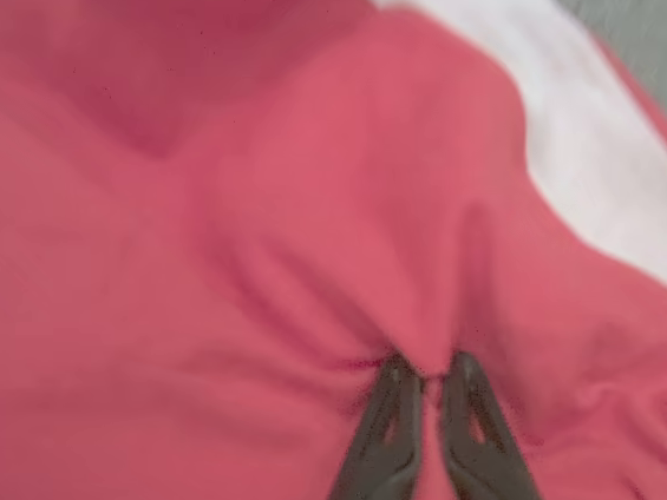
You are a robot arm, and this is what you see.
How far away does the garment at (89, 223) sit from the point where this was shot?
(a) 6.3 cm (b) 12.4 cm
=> (b)
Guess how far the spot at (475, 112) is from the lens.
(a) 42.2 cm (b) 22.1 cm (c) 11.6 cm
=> (c)
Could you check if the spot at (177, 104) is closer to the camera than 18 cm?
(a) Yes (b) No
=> (a)
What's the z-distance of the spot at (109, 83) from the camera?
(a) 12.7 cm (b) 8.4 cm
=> (a)
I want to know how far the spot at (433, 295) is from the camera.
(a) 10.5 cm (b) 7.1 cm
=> (a)
